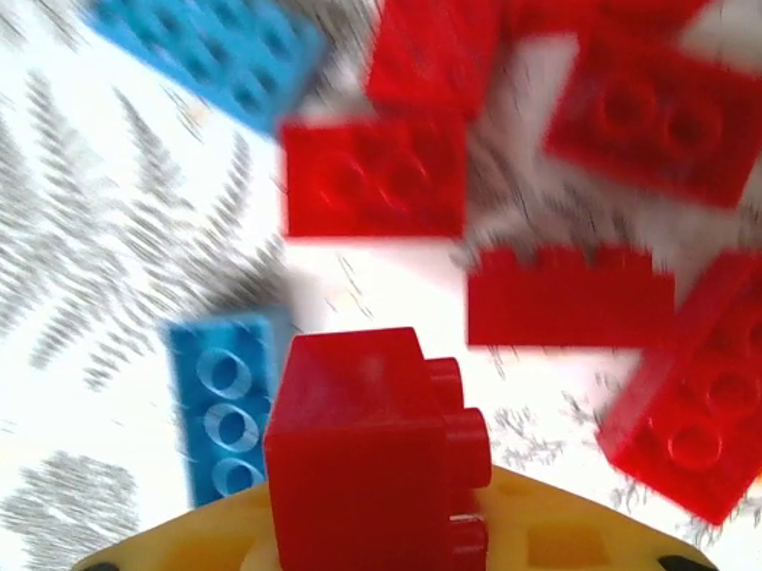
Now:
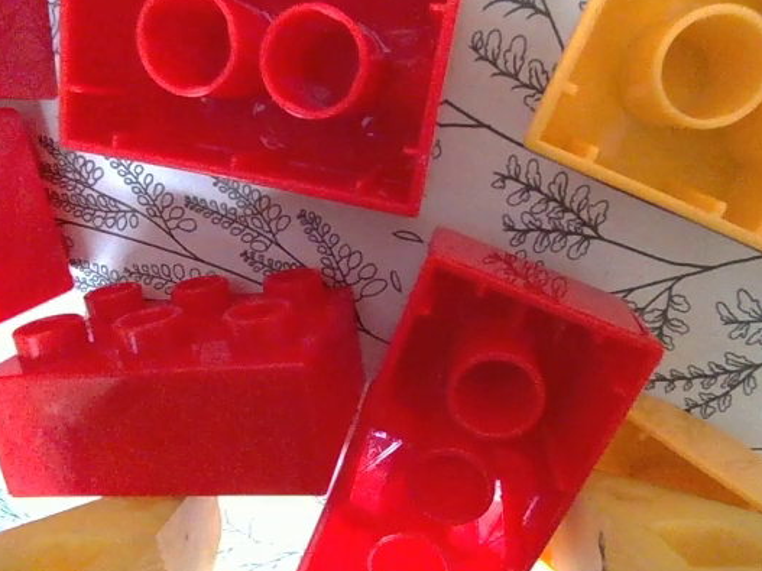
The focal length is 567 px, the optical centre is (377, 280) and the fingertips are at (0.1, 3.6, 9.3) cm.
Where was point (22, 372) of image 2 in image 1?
[485, 274]
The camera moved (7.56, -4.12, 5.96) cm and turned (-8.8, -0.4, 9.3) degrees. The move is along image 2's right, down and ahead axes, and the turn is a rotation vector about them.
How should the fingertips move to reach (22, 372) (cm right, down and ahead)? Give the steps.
In image 1: (485, 274)
Lens distortion: small
Without the rotation = (485, 274) rotated by (8.8, 0.4, -9.3) degrees = (481, 168)
Parallax in x = 481 - 22 = 459 px
Pixels from centre = 481 - 377 = 104 px
Depth = (focal length * move right - pixels from centre * move ahead) / parallax = (567 * 7.56 - 104 * 5.96) / 459 = (4286.52 - 619.84) / 459 = 3666.68 / 459 = 8.0 cm
Right of the camera = (x - centre x) * depth / focal length = (22 - 377) * 8.0 / 567 = -5.0 cm
Down from the camera = (y - centre y) * depth / focal length = (372 - 280) * 8.0 / 567 = 1.3 cm
Offset = (right, down, depth) - fingertips = (-5.0, 1.3, 8.0) - (0.1, 3.6, 9.3) = (-5.1, -2.3, -1.3) cm
Would closing now pinch that exact spot? no
